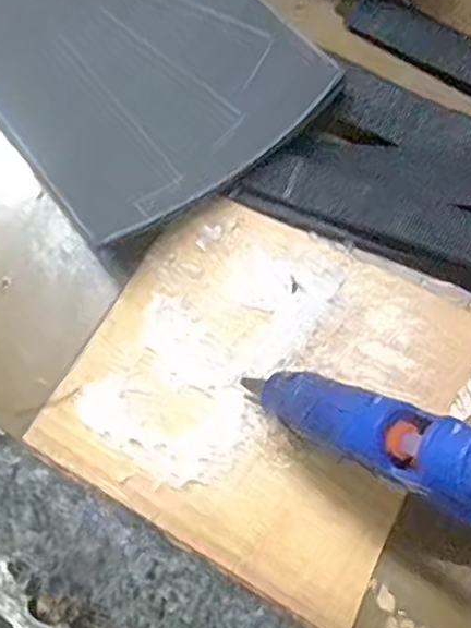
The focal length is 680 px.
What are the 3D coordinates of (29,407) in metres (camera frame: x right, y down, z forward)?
(-0.089, 0.040, 0.321)

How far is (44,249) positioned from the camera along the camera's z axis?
34.5cm

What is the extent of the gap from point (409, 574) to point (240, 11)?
27.9cm

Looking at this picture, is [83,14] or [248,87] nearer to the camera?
[248,87]

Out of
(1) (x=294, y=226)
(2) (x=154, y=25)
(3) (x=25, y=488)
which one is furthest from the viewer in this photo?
(2) (x=154, y=25)

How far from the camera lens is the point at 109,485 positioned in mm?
303

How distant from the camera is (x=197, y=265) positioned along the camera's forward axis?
0.33 m

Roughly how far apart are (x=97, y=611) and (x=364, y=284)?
0.17 metres

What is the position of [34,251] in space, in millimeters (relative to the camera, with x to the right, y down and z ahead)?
(-95, -32, 346)

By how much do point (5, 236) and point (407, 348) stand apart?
0.663ft

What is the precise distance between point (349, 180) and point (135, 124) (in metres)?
0.11

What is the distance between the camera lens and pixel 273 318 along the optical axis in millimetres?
312

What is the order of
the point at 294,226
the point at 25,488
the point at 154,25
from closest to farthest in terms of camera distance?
1. the point at 25,488
2. the point at 294,226
3. the point at 154,25

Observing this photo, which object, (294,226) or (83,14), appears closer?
(294,226)

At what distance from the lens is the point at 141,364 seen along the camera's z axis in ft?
1.04

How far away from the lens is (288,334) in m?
0.31

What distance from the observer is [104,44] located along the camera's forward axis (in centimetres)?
36.2

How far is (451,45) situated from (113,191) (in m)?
0.19

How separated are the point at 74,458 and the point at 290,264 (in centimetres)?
12.7

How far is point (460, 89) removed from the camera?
1.115ft

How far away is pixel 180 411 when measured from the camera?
30.7 cm

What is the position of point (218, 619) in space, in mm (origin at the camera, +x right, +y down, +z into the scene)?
(-5, 116, 271)
